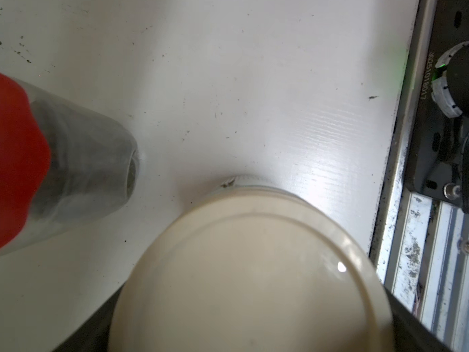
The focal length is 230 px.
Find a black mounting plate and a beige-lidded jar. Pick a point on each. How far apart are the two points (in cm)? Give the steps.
Black mounting plate: at (448, 35), depth ≈ 20.3 cm
Beige-lidded jar: at (251, 285), depth ≈ 6.7 cm
Difference in the image plane ≈ 22.1 cm
Depth difference = 20.3 − 6.7 = 13.6 cm
Total distance = √(difference in the image plane² + depth difference²) = √(22.1² + 13.6²) = 25.9 cm
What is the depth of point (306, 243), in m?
0.068
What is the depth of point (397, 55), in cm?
21.1
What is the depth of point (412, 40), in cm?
21.5
